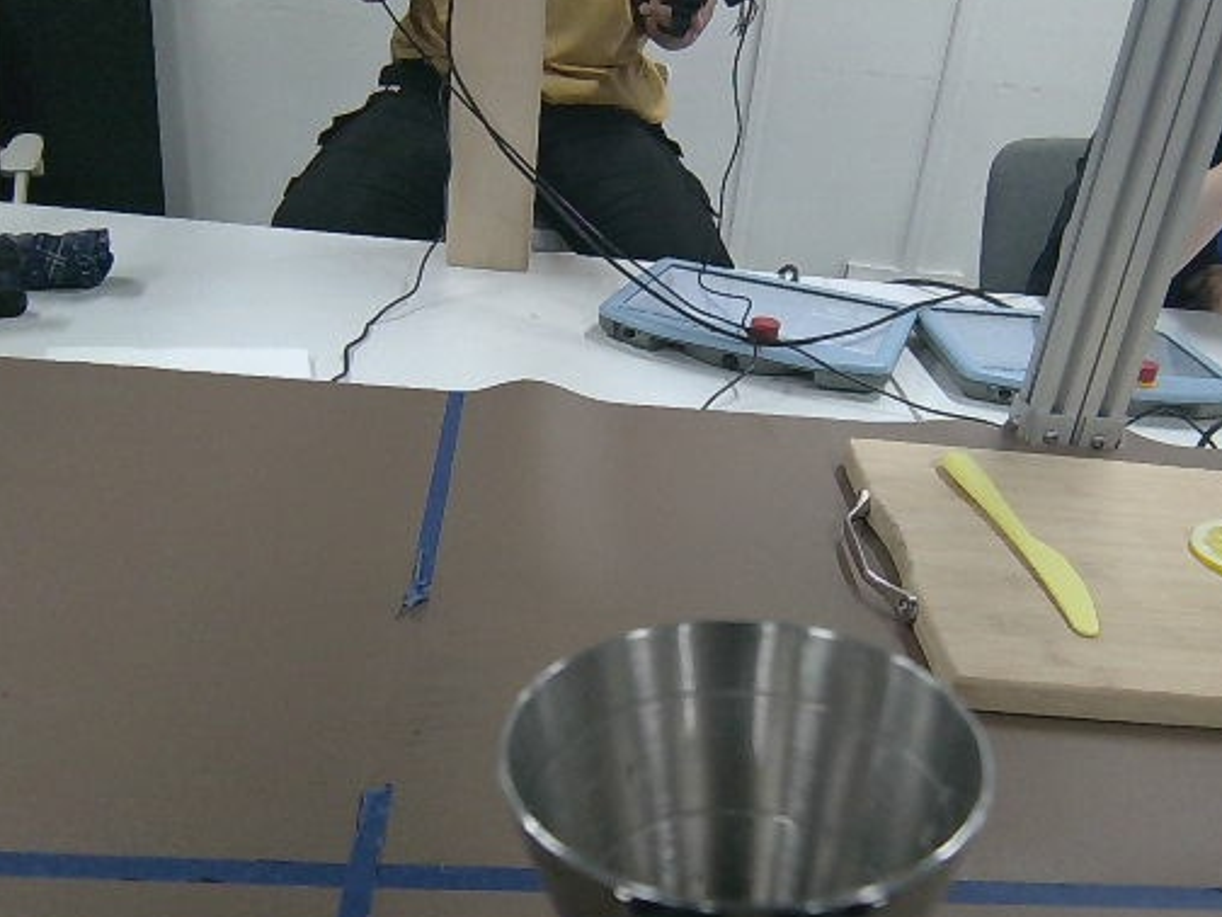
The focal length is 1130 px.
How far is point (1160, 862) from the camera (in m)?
0.411
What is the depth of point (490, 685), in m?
0.461
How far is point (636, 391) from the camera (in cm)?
101.9
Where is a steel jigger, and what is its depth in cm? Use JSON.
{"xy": [747, 801], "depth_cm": 23.0}
